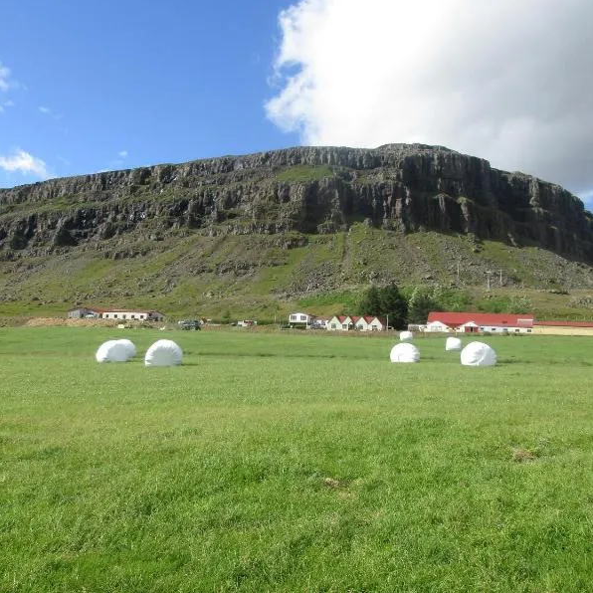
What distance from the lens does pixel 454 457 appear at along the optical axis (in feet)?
36.6

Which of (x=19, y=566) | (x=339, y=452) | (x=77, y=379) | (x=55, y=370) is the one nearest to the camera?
(x=19, y=566)

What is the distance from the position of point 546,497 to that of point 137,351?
4805 centimetres

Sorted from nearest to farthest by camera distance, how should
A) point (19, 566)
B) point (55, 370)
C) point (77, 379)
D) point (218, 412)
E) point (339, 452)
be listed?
1. point (19, 566)
2. point (339, 452)
3. point (218, 412)
4. point (77, 379)
5. point (55, 370)

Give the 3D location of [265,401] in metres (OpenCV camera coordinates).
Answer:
(-1.11, 3.74, 19.01)

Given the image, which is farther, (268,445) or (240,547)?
(268,445)

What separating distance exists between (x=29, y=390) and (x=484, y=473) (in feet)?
64.2

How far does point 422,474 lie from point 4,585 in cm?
698

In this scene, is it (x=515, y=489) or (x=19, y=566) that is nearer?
(x=19, y=566)

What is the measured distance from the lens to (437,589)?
6647 mm

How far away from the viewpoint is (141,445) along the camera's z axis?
11920 mm

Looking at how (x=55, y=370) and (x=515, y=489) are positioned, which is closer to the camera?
(x=515, y=489)

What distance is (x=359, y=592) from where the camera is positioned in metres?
6.61

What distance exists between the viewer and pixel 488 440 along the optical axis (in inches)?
488

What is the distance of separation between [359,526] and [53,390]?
1851 centimetres

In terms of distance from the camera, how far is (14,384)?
82.2ft

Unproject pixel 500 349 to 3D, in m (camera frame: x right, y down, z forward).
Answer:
(22.52, 5.89, 58.94)

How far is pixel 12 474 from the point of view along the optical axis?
10.0m

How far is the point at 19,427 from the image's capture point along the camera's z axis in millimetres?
14280

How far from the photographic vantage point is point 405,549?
7.43 metres

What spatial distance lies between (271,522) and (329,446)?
3.92m

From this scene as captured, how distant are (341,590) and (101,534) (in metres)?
3.55

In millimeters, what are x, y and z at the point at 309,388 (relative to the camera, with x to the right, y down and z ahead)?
(579, 3980, 23076)
